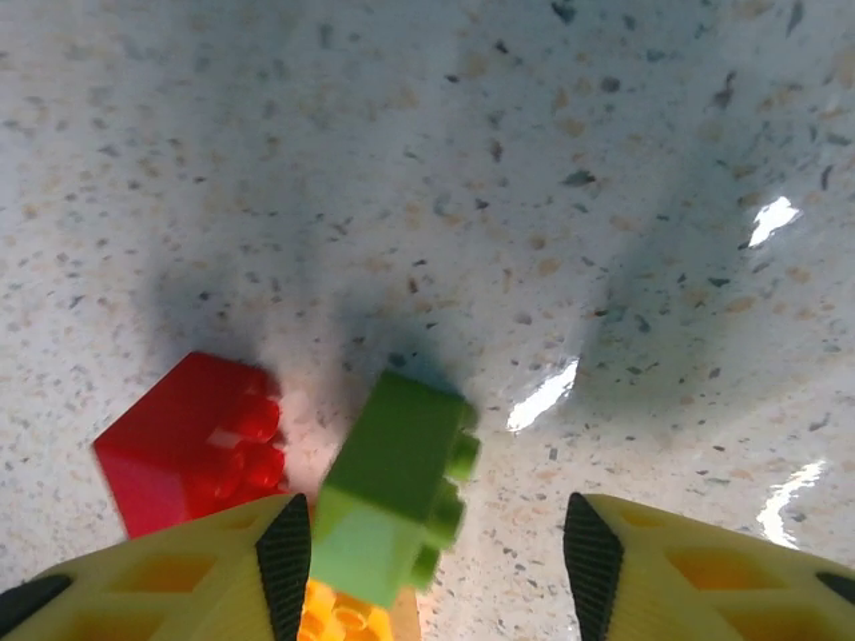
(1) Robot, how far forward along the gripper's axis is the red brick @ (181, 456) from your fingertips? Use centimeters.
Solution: 0.8 cm.
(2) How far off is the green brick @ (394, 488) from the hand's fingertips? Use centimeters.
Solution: 1.2 cm.
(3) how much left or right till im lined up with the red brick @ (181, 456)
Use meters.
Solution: Left 0.048 m.
